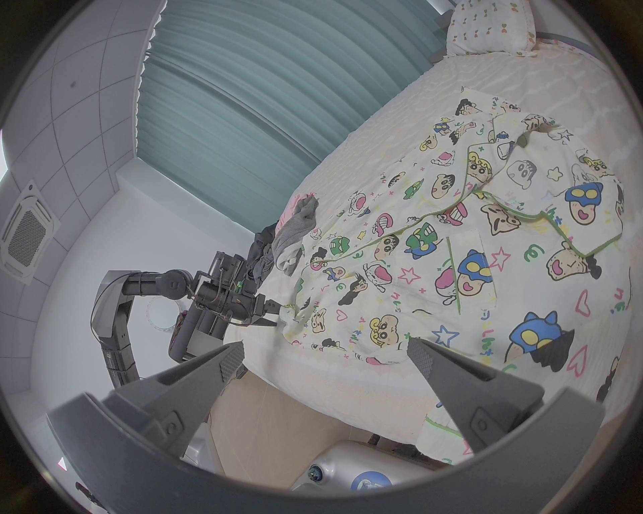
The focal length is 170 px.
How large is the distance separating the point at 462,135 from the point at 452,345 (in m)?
0.339

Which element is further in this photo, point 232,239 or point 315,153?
point 232,239

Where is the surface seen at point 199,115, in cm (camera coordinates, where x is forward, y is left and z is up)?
(127.0, 130.1, 150.6)

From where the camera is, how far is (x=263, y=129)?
4.588 ft

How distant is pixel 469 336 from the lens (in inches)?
4.62

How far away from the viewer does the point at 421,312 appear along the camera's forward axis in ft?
0.541

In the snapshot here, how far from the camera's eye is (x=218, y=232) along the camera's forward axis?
2.439m

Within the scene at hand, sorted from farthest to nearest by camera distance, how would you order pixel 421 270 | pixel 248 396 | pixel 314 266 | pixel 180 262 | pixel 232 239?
1. pixel 232 239
2. pixel 180 262
3. pixel 248 396
4. pixel 314 266
5. pixel 421 270

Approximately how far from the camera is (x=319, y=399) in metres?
0.218

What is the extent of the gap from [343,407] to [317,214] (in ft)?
1.965

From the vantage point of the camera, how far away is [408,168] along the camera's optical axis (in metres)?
0.318

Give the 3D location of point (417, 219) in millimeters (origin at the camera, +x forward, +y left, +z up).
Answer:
(237, -143, 57)

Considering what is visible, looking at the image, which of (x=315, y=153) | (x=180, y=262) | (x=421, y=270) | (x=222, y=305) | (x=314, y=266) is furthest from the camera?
(x=180, y=262)

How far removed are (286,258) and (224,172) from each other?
203.9 centimetres

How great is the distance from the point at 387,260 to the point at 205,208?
116.34 inches

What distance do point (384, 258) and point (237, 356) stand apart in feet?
0.747

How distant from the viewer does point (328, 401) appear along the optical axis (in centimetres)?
20.4

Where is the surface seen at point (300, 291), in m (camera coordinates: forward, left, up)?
(0.396, 0.049, -0.079)

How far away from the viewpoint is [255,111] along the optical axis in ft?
4.100

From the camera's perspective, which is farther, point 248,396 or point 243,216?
point 243,216

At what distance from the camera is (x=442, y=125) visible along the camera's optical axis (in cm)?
27.4

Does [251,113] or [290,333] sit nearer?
[290,333]

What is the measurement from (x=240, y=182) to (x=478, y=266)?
239.4cm
